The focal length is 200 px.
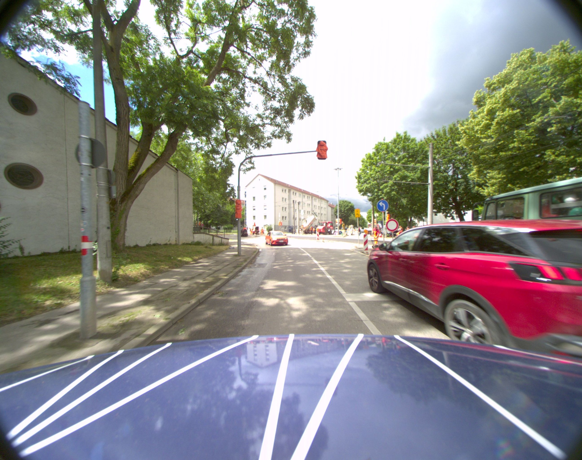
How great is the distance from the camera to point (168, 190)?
12203 mm

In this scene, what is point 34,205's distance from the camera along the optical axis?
23.7 ft

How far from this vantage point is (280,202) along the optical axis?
5891cm

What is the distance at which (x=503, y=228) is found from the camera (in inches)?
210

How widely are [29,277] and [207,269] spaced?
14.7 feet

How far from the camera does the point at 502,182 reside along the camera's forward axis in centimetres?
1530

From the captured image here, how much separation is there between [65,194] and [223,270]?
22.2 ft

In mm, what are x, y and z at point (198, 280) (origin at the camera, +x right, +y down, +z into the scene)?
(-2990, 1548, 6532)

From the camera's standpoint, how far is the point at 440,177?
83.3 ft

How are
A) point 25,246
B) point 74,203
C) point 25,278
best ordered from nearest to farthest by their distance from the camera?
1. point 25,278
2. point 25,246
3. point 74,203

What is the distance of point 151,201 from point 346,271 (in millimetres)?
10856

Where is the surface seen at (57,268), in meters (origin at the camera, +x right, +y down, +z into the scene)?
(-6.74, 1.03, 5.87)

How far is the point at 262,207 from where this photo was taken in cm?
5814

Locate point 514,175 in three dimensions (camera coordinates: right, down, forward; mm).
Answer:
(17275, -4386, 15863)

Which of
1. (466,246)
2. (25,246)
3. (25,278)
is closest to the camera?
(466,246)

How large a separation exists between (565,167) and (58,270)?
81.8 feet

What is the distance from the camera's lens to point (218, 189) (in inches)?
539

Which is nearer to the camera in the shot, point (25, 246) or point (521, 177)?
point (25, 246)

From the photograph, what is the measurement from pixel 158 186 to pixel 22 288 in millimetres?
8483

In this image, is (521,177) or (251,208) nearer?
(521,177)

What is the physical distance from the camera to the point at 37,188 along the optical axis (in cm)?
725

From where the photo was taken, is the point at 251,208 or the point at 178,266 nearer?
the point at 178,266

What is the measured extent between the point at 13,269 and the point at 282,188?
56.2 meters
